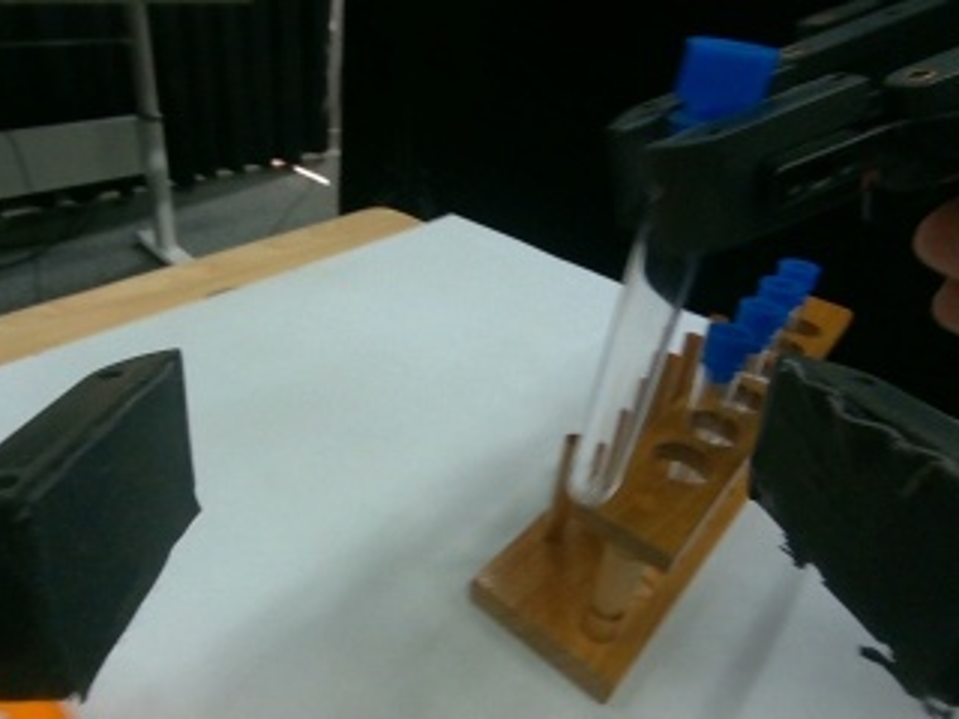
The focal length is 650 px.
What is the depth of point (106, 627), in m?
0.074
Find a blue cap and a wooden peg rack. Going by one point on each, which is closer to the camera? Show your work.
Blue cap: at (729, 67), depth ≈ 13.3 cm
Wooden peg rack: at (579, 585), depth ≈ 27.5 cm
Depths: 13.3 < 27.5
Closer: blue cap
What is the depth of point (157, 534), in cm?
8.5
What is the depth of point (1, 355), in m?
0.431
